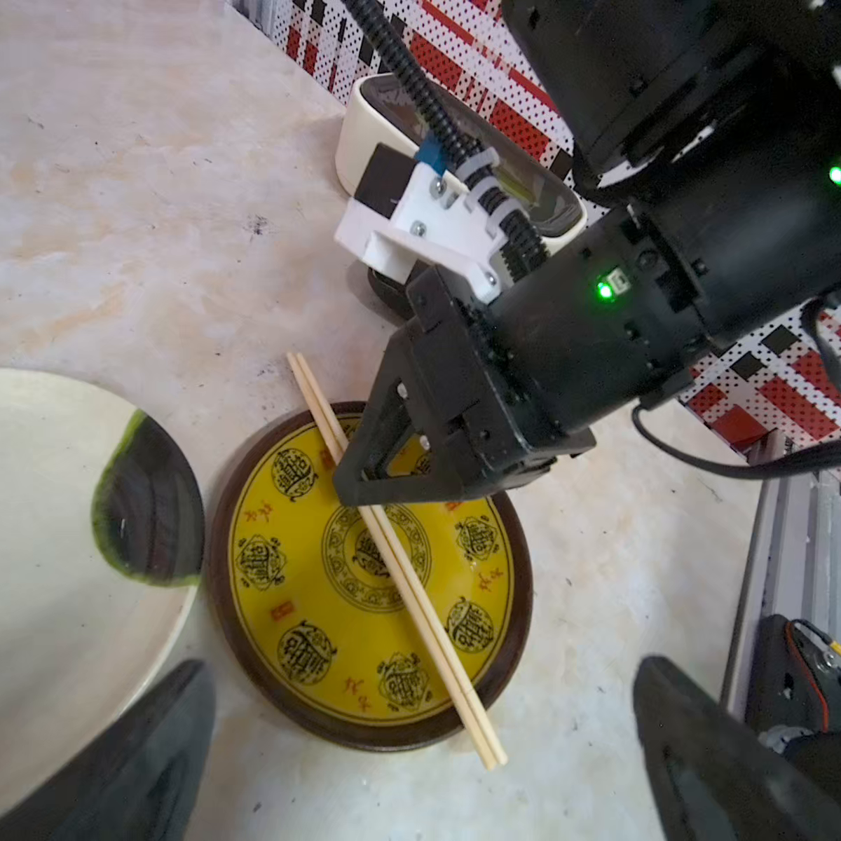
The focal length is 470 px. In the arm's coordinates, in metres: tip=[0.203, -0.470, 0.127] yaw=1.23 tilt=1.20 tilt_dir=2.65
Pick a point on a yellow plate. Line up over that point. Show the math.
Yellow plate: at (368, 732)
Where the gripper would land: (309, 758)
Error right in the picture ≈ 0.019 m
Error up in the picture ≈ 0.008 m
Picture right, in the arm's axes = (cos(yaw), sin(yaw)) = (cos(1.23), sin(1.23)) = (0.334, 0.942)
Picture up, in the arm's axes = (-sin(yaw), cos(yaw)) = (-0.942, 0.334)
Move = error right × picture right + error up × picture up = 0.019 × (0.334, 0.942) + 0.008 × (-0.942, 0.334) = (-0.001, 0.021) m
Target = tip + move = (0.203, -0.470) + (-0.001, 0.021) = (0.202, -0.449) m
Length of the move = √((-0.001)² + 0.021²) = 0.021 m
Lined up before the move (within 0.02 m)? 0.021 ≥ 0.02, so no
